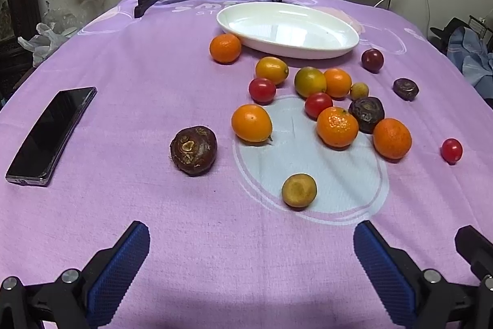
The small brownish-yellow fruit at <298, 191> has a width of 1.1 inches.
Along the camera's viewing axis, the purple tablecloth at <132, 212> is 7.2 inches out.
The camera sees the black phone at <52, 135> at a depth of 8.7 inches.
Out of the dark wrinkled fruit at <193, 150> and the empty white oval plate at <287, 29>, closest to the camera is the dark wrinkled fruit.
